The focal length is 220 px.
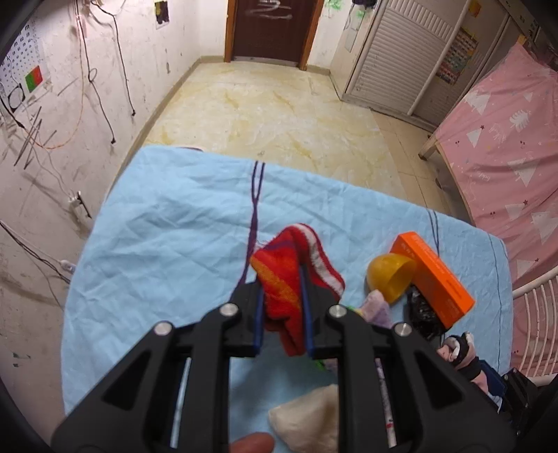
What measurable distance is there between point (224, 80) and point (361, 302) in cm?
208.3

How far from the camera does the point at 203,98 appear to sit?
1.450 m

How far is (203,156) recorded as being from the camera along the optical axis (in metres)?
0.196

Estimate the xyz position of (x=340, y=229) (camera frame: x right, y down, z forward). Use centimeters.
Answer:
(5.1, 0.8, 18.4)

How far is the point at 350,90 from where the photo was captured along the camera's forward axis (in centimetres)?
163.9

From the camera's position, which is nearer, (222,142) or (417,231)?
(417,231)

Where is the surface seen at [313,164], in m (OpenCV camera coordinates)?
(0.186, -0.338, 1.269)

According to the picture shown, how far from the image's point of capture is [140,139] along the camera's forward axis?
1096 millimetres

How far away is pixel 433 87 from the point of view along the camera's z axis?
1436 mm

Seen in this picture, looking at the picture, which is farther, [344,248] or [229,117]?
[229,117]

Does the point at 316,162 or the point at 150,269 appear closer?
the point at 150,269

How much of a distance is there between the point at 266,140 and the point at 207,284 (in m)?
1.282

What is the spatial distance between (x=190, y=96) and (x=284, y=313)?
1886 mm

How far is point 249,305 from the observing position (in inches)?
3.26

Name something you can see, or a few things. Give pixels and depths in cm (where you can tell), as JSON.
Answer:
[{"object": "orange box", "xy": [432, 275], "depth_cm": 13.3}, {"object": "blue sheet", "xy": [167, 230], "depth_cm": 15.4}, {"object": "red striped knit sock", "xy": [291, 268], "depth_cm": 10.4}, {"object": "yellow cup", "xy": [392, 277], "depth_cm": 13.3}, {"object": "pink bed", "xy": [506, 157]}]

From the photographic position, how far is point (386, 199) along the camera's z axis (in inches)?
8.31

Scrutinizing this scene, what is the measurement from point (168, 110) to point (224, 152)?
692mm

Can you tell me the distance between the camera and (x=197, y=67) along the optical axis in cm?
172.6
